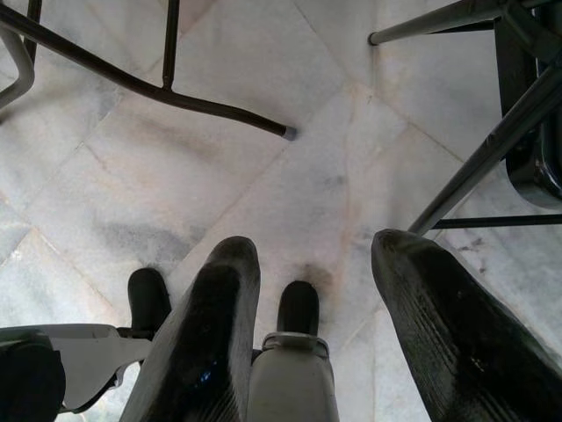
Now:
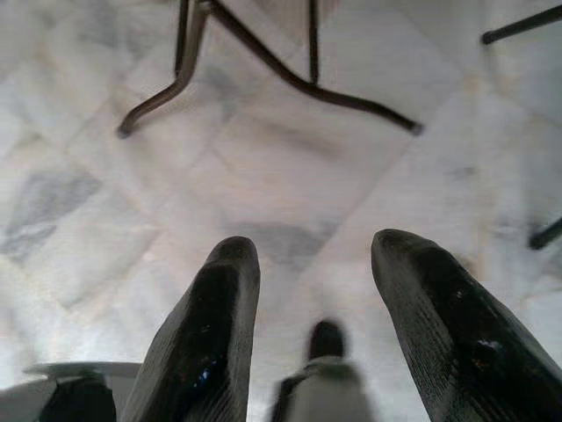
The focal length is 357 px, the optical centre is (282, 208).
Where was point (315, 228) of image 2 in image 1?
[184, 232]
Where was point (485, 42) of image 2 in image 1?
[371, 44]
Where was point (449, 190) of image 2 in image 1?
[315, 198]
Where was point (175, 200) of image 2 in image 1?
[46, 198]
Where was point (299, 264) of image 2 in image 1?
[166, 267]
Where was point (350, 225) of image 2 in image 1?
[218, 231]
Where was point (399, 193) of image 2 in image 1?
[268, 200]
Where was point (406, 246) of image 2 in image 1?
on the gripper
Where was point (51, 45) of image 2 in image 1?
out of view
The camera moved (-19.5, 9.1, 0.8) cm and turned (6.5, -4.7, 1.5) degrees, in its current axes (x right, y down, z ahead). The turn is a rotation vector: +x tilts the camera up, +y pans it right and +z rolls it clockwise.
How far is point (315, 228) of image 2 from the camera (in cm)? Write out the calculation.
Match in image 1: (184, 232)
Lens distortion: small
Corrected for the turn = (184, 232) rotated by (-6.5, 4.7, -1.5) degrees = (215, 275)
Disparity in x = 215 - 315 = -100 px
Pixels from centre = 215 - 282 = -67 px
Depth = (focal length * move right - pixels from centre * move ahead) / disparity = (357 * (-19.5) - (-67) * 0.8) / (-100) = (-6961.5 - (-53.6)) / (-100) = -6907.9 / (-100) = 69.1 cm
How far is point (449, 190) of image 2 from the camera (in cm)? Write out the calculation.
Match in image 1: (315, 198)
Lens distortion: small
Corrected for the turn = (315, 198) rotated by (-6.5, 4.7, -1.5) degrees = (345, 237)
Disparity in x = 345 - 449 = -104 px
Pixels from centre = 345 - 282 = 63 px
Depth = (focal length * move right - pixels from centre * move ahead) / disparity = (357 * (-19.5) - 63 * 0.8) / (-104) = (-6961.5 - 50.4) / (-104) = -7011.9 / (-104) = 67.4 cm
